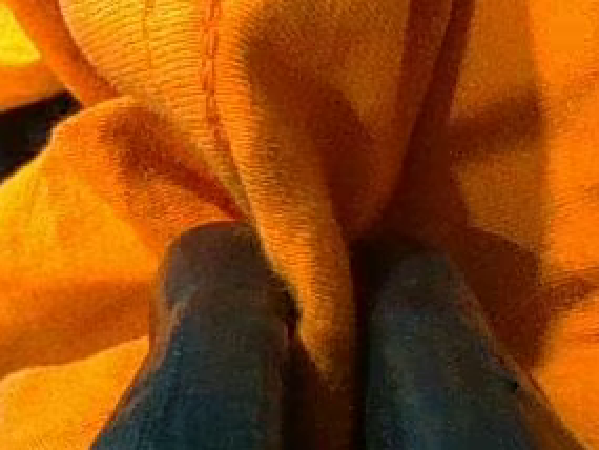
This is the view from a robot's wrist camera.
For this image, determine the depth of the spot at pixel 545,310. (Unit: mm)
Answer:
100 millimetres.
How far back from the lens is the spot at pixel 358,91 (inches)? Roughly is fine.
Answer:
3 inches.
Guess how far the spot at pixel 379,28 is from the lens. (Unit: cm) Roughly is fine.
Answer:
9 centimetres.
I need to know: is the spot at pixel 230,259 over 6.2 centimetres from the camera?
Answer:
Yes.
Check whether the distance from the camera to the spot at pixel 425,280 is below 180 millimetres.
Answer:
Yes.
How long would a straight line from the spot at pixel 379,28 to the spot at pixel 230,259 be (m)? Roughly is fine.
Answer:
0.03 metres.
